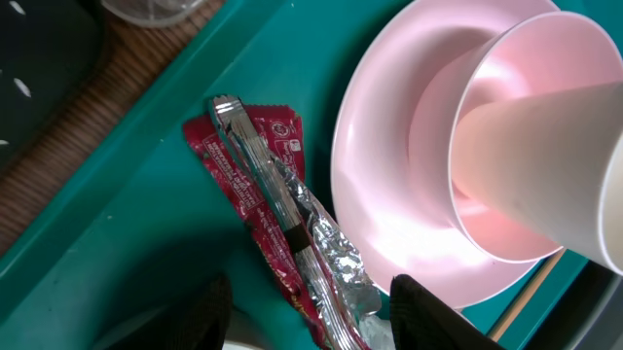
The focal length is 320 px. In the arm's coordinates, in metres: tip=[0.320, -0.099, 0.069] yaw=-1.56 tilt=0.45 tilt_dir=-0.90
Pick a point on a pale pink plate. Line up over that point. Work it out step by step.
Pale pink plate: pixel (389, 214)
Spot straight below the gripper: (271, 233)
Error right in the image ~ 0.073 m
Error up in the image ~ -0.004 m
Image right, in the arm's axes = (cos(yaw), sin(yaw)) = (cos(-1.56), sin(-1.56)) = (0.011, -1.000)
Image up, in the arm's axes = (-sin(yaw), cos(yaw)) = (1.000, 0.011)
Move = error right * image right + error up * image up = 0.073 * (0.011, -1.000) + (-0.004) * (1.000, 0.011) = (-0.003, -0.073) m
Target = tip + move = (0.320, -0.099) + (-0.003, -0.073) = (0.317, -0.172) m
Distance to move = sqrt((-0.003)**2 + (-0.073)**2) = 0.073 m
Lined up before the move (within 0.02 m)? 0.073 >= 0.02, so no
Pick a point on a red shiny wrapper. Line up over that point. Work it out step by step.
Red shiny wrapper: pixel (263, 194)
Spot straight below the gripper: (271, 233)
Error right in the image ~ -0.003 m
Error up in the image ~ 0.017 m
Image right, in the arm's axes = (cos(yaw), sin(yaw)) = (cos(-1.56), sin(-1.56)) = (0.011, -1.000)
Image up, in the arm's axes = (-sin(yaw), cos(yaw)) = (1.000, 0.011)
Move = error right * image right + error up * image up = -0.003 * (0.011, -1.000) + 0.017 * (1.000, 0.011) = (0.017, 0.003) m
Target = tip + move = (0.320, -0.099) + (0.017, 0.003) = (0.337, -0.096) m
Distance to move = sqrt(0.017**2 + 0.003**2) = 0.017 m
Lined up before the move (within 0.02 m)? 0.017 < 0.02, so yes
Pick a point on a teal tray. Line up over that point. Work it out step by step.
Teal tray: pixel (146, 194)
Spot straight below the gripper: (271, 233)
Error right in the image ~ -0.052 m
Error up in the image ~ 0.015 m
Image right, in the arm's axes = (cos(yaw), sin(yaw)) = (cos(-1.56), sin(-1.56)) = (0.011, -1.000)
Image up, in the arm's axes = (-sin(yaw), cos(yaw)) = (1.000, 0.011)
Move = error right * image right + error up * image up = -0.052 * (0.011, -1.000) + 0.015 * (1.000, 0.011) = (0.014, 0.052) m
Target = tip + move = (0.320, -0.099) + (0.014, 0.052) = (0.334, -0.047) m
Distance to move = sqrt(0.014**2 + 0.052**2) = 0.054 m
Lined up before the move (within 0.02 m)? 0.054 >= 0.02, so no
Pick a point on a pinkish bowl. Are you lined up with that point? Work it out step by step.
Pinkish bowl: pixel (435, 138)
Spot straight below the gripper: (271, 233)
Error right in the image ~ 0.075 m
Error up in the image ~ 0.041 m
Image right, in the arm's axes = (cos(yaw), sin(yaw)) = (cos(-1.56), sin(-1.56)) = (0.011, -1.000)
Image up, in the arm's axes = (-sin(yaw), cos(yaw)) = (1.000, 0.011)
Move = error right * image right + error up * image up = 0.075 * (0.011, -1.000) + 0.041 * (1.000, 0.011) = (0.042, -0.075) m
Target = tip + move = (0.320, -0.099) + (0.042, -0.075) = (0.362, -0.174) m
Distance to move = sqrt(0.042**2 + (-0.075)**2) = 0.086 m
Lined up (within 0.02 m)? 0.086 >= 0.02, so no
